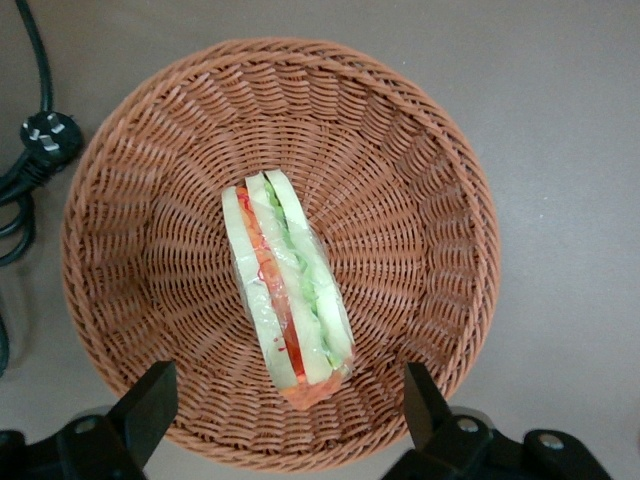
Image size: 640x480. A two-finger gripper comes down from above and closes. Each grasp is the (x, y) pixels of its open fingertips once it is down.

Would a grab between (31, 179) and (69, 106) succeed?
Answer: Yes

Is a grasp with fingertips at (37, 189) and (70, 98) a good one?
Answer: Yes

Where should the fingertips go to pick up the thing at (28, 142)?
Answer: [[16, 128], [81, 155]]

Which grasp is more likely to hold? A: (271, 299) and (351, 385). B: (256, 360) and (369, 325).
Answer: B

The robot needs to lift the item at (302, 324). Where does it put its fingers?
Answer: [[241, 344], [358, 282]]

